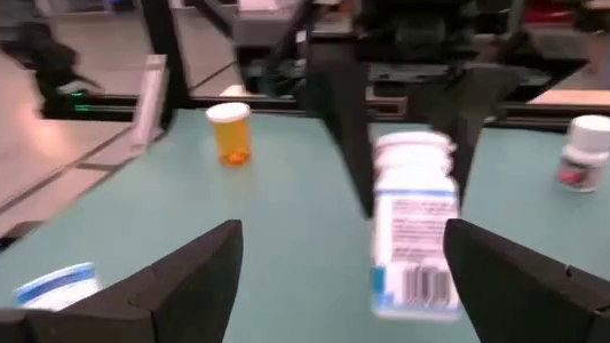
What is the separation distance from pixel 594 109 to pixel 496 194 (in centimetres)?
24.0

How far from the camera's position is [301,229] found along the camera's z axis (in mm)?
336

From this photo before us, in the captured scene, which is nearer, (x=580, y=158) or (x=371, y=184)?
(x=371, y=184)

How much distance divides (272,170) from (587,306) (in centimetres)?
37.6

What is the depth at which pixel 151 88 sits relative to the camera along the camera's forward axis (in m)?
0.516

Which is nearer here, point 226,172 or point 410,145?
point 410,145

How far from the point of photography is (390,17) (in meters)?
0.194

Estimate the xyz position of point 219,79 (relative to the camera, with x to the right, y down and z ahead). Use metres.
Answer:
(-0.804, -0.862, 3.463)

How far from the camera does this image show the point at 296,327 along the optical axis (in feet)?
0.820

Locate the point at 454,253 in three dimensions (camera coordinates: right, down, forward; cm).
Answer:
(4.0, 2.2, 10.0)

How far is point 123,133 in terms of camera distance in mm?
2789

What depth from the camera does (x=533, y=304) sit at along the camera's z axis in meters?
0.070

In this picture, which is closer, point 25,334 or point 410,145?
point 25,334

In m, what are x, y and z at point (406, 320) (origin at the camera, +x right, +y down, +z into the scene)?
(0.069, 0.101, 0.249)

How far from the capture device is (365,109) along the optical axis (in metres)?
0.186

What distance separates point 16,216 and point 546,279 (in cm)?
241.7

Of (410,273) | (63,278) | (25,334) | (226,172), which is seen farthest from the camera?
(226,172)

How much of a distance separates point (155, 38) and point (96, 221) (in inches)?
10.84

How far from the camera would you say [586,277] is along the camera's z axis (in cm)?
6.8

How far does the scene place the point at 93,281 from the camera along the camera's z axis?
0.841 ft

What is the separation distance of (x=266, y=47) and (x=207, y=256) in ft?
0.454

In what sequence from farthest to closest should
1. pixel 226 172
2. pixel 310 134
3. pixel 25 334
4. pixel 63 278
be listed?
pixel 310 134
pixel 226 172
pixel 63 278
pixel 25 334

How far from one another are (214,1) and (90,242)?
32.6cm
